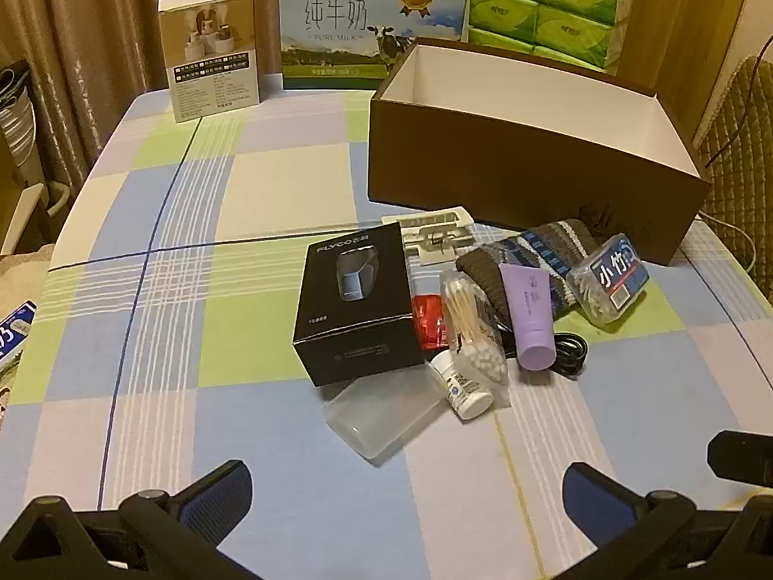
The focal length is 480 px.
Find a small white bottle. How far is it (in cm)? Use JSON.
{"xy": [468, 398], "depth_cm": 32.3}
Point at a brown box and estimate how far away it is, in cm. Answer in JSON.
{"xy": [514, 138], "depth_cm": 39.7}
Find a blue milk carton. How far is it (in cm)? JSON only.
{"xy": [350, 16], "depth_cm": 56.7}
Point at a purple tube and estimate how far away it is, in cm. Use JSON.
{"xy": [528, 297], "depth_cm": 36.3}
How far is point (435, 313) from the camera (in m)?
0.36
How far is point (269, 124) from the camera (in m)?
0.59
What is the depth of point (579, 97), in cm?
55.8
